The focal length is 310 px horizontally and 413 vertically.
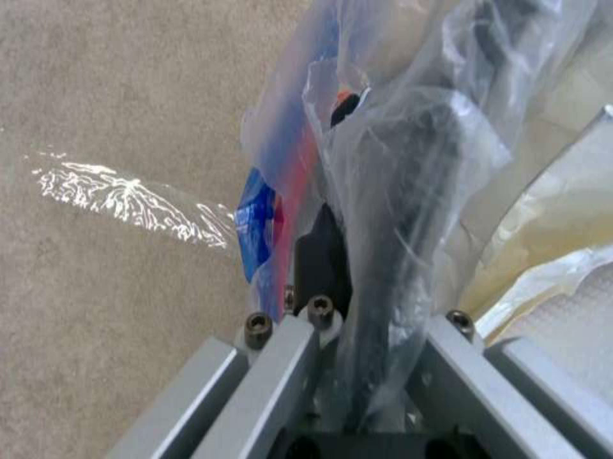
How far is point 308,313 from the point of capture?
9.7 cm

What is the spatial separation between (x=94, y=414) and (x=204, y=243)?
17.3 cm

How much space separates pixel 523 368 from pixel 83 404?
1.293 ft

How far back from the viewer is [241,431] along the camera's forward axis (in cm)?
6.3

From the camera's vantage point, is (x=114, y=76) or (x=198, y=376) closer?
(x=198, y=376)

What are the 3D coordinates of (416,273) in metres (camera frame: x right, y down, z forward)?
(0.029, 0.009, 0.081)

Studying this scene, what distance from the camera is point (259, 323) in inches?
3.85

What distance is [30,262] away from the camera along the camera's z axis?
1.066 ft

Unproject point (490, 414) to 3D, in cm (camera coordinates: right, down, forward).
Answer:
(3.9, 2.9, 6.5)

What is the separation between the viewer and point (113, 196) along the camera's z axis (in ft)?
1.15

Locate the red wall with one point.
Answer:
[302, 165]

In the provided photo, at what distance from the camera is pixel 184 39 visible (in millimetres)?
388

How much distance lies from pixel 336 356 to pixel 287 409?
2.3 cm

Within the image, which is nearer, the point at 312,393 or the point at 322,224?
the point at 312,393

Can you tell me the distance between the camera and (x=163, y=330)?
0.35 meters

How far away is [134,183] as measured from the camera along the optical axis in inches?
14.06

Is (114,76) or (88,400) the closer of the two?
(88,400)

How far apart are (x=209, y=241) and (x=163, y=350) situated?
105 millimetres
